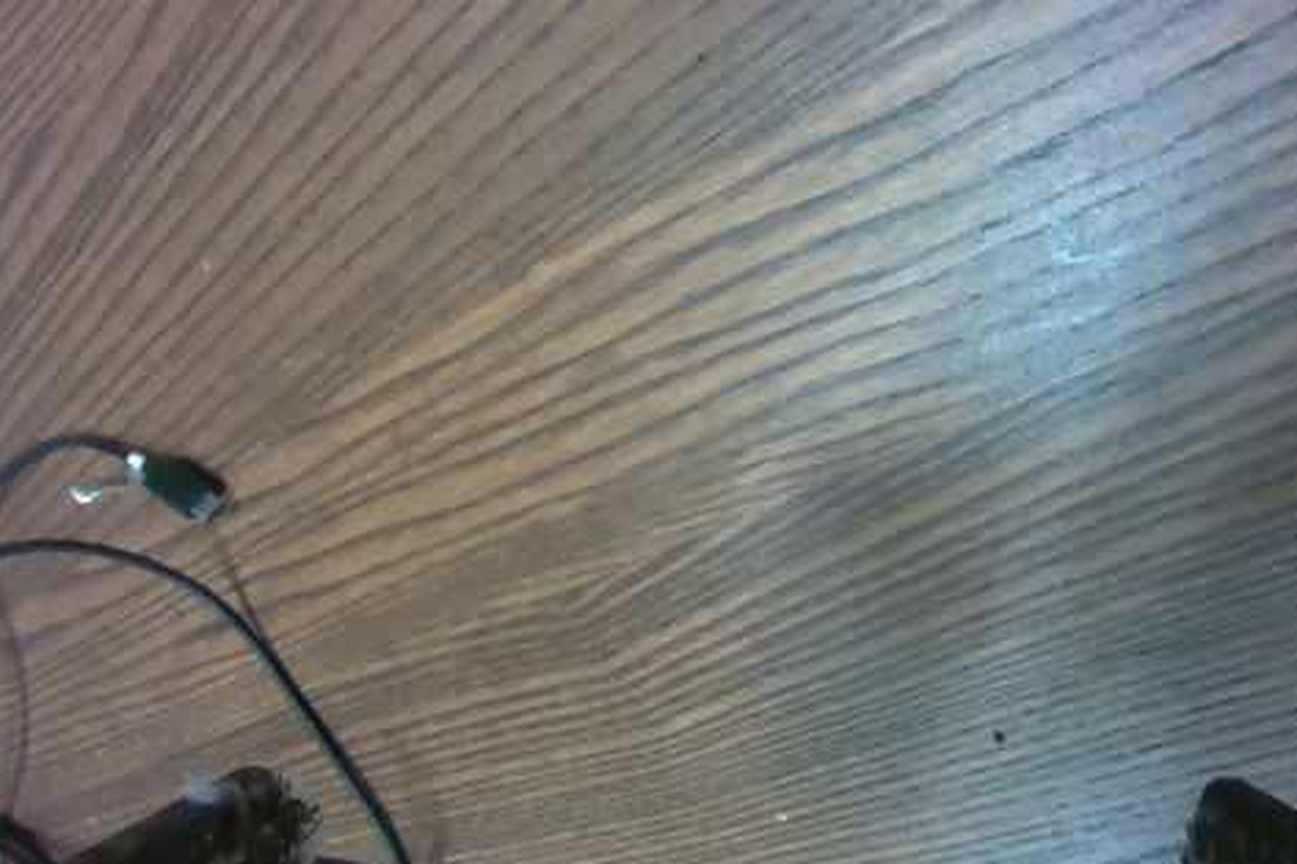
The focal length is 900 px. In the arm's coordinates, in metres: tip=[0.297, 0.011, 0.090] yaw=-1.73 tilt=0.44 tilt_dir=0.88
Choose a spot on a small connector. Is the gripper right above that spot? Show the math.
Small connector: at (166, 473)
Going straight down, the gripper lands at: (939, 566)
Error right in the image: about -0.236 m
Error up in the image: about 0.002 m
Image right, in the arm's axes = (cos(yaw), sin(yaw)) = (cos(-1.73), sin(-1.73)) = (-0.159, -0.987)
Image up, in the arm's axes = (-sin(yaw), cos(yaw)) = (0.987, -0.159)
Move = error right * image right + error up * image up = -0.236 * (-0.159, -0.987) + 0.002 * (0.987, -0.159) = (0.039, 0.233) m
Target = tip + move = (0.297, 0.011) + (0.039, 0.233) = (0.336, 0.244) m
Distance to move = sqrt(0.039^2 + 0.233^2) = 0.236 m
Lined up (within 0.02 m)? 0.236 >= 0.02, so no
